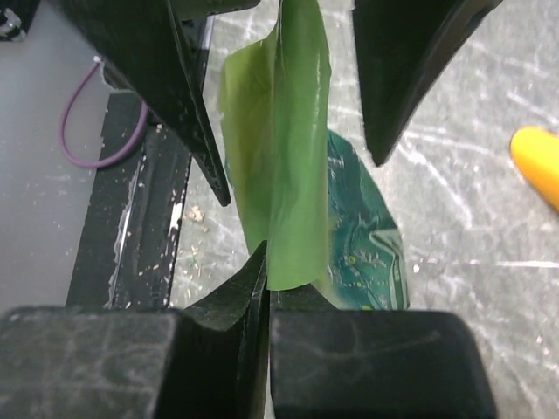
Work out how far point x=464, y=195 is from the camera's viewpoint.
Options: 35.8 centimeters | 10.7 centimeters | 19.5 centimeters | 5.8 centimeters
35.8 centimeters
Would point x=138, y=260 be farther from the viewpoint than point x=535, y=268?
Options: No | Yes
Yes
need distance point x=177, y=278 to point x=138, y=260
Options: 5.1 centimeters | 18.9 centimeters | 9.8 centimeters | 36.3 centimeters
5.1 centimeters
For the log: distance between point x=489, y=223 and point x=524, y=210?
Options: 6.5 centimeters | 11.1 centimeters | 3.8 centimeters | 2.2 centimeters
3.8 centimeters
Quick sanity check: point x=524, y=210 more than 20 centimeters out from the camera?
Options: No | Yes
Yes
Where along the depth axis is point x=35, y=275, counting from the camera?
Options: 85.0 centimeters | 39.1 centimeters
39.1 centimeters
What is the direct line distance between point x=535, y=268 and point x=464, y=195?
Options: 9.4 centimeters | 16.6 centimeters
9.4 centimeters
